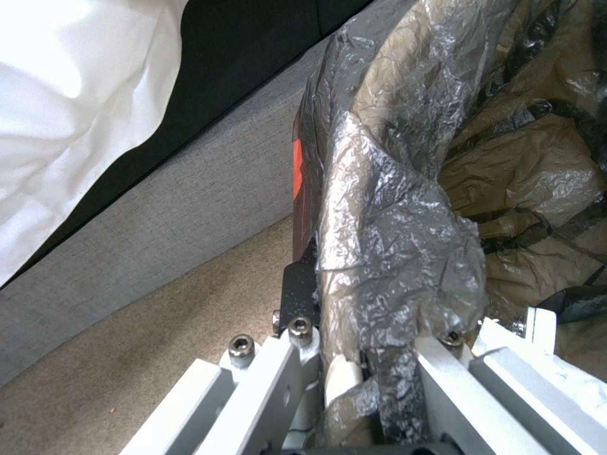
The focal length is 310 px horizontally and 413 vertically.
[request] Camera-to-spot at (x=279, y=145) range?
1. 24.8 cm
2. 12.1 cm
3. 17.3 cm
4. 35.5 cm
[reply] 4. 35.5 cm
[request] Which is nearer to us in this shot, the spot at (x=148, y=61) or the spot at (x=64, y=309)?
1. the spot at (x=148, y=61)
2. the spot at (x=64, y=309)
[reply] 1. the spot at (x=148, y=61)
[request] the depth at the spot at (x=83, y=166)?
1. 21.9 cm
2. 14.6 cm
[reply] 1. 21.9 cm
